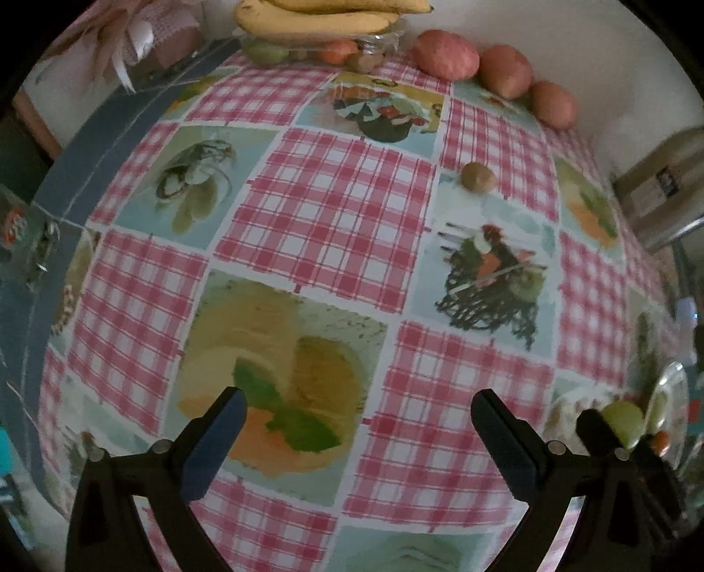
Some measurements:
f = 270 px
Relative to the camera, is pixel column 283, row 445 farther off than pixel column 428, row 282? No.
What's the distance to the small brown fruit at pixel column 478, row 176 from the camera position (centimetres)? Number only. 16.4
the depth at pixel column 334, row 521 (centimetres)? Number only. 12.5
Depth reading at pixel column 232, row 292 (centimetres)? Number only. 15.1
what depth is pixel column 405, row 204 at
Give it in centimetres. Number only. 17.3
Estimate how far from the lens pixel column 297, row 203 is. Give it in centimetres. Number only. 16.7
